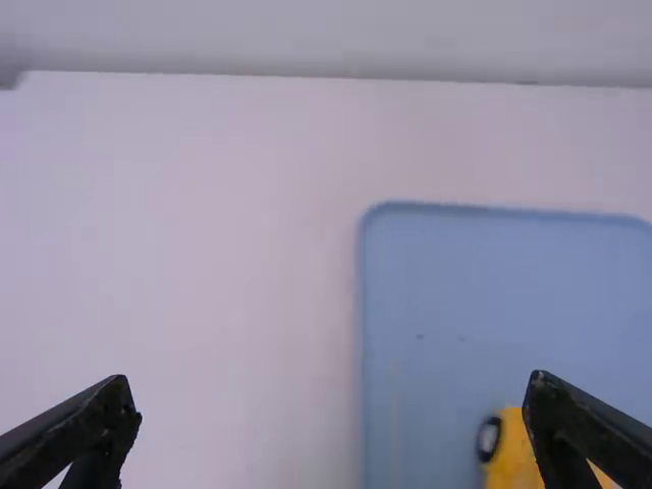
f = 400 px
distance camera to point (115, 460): 3 in
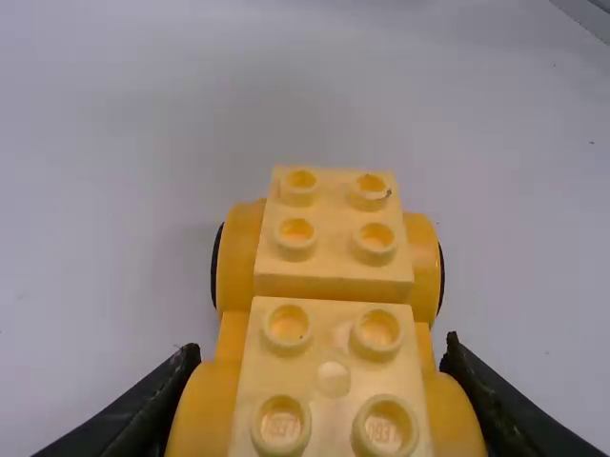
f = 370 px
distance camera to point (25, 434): 3 in
